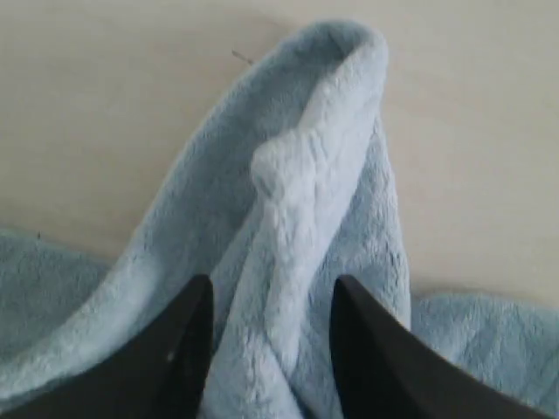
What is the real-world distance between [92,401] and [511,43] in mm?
244

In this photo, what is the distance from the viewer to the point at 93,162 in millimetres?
224

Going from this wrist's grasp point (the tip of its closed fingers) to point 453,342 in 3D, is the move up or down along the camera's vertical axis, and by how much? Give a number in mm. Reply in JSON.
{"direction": "down", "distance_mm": 42}

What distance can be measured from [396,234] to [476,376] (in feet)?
0.257

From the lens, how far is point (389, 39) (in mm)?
225

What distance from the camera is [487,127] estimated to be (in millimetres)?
222

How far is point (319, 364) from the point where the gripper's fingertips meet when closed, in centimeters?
7.6

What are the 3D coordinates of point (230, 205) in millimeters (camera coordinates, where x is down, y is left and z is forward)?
(7, 24, 215)

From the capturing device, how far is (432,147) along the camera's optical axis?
22.2 cm

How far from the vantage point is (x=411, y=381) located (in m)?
0.071

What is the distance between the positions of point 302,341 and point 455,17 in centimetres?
18.0

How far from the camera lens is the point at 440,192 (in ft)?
0.723

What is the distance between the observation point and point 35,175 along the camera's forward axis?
22.4cm

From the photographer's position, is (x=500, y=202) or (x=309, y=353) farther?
(x=500, y=202)

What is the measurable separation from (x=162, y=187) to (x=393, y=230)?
11.5 cm

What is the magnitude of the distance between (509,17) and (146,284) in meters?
0.226

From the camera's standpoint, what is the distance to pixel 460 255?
0.716ft

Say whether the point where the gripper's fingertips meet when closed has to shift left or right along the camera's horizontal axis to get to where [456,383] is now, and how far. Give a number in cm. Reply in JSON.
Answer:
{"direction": "right", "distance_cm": 2.9}

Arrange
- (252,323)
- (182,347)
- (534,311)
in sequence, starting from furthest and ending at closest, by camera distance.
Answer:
(534,311), (252,323), (182,347)

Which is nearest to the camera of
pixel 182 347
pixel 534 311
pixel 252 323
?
pixel 182 347

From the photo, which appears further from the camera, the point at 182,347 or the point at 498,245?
the point at 498,245

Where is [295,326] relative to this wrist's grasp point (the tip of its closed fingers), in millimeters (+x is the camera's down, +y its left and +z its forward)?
(21, -7, 52)

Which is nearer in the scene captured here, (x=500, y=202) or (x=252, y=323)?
(x=252, y=323)

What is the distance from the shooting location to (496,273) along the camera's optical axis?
217 millimetres

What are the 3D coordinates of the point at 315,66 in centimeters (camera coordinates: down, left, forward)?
(-6.3, -1.9, 21.6)

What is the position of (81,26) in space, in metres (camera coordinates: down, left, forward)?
(-0.087, 0.103, 0.229)

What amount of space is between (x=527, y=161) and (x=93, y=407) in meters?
0.226
